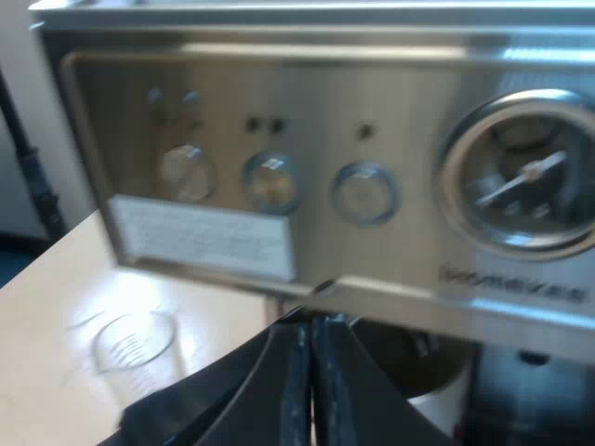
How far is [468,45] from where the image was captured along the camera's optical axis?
0.13 meters

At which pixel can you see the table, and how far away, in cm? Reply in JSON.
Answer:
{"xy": [56, 307], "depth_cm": 56.7}

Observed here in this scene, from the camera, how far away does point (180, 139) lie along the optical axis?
179 millimetres

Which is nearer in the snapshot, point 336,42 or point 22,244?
point 336,42

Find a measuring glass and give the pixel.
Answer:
[135, 347]

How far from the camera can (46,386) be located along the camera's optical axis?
483mm

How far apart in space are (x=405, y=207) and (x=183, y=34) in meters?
0.08

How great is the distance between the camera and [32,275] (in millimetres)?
614

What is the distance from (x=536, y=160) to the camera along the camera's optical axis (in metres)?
0.14

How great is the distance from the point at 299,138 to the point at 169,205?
0.06 m

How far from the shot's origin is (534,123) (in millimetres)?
137

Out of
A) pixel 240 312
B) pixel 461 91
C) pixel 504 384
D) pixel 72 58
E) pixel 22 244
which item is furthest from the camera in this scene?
pixel 22 244

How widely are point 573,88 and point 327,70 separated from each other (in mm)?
59

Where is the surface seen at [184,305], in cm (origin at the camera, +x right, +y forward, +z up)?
(-11.8, 55.2, -7.0)

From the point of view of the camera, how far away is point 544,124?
13.7cm

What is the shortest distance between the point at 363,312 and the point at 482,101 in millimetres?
82

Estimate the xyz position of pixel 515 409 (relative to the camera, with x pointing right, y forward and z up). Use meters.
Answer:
(0.121, 0.332, -0.102)

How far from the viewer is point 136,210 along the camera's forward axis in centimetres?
20.6

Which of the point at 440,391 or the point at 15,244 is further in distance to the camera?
the point at 15,244
